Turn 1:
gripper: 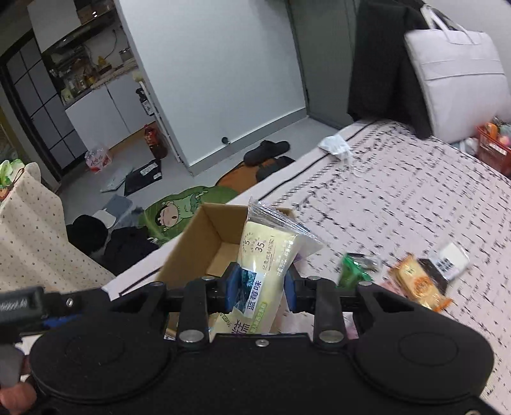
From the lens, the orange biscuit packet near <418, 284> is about 26 centimetres away.
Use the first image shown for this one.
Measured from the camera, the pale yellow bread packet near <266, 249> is 13 centimetres away.
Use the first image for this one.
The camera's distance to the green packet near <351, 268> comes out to 30 centimetres.
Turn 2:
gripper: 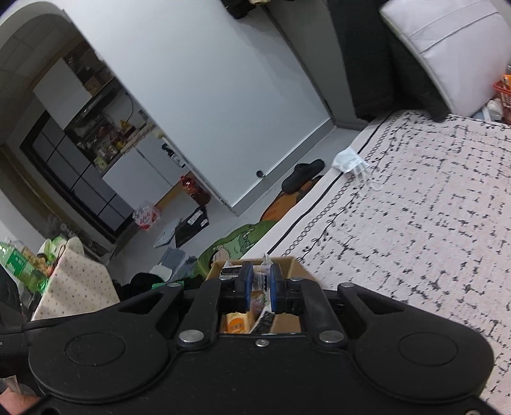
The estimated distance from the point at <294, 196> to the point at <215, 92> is 72 centimetres.
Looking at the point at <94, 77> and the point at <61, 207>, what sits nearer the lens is the point at <94, 77>.
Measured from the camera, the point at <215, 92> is 118 centimetres away.
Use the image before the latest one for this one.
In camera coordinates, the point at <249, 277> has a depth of 13 centimetres.
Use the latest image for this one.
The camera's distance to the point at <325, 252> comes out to 37 centimetres.
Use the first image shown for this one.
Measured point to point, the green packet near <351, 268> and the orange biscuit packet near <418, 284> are 10 centimetres apart.
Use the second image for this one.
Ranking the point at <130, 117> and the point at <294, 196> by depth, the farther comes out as the point at <130, 117>.
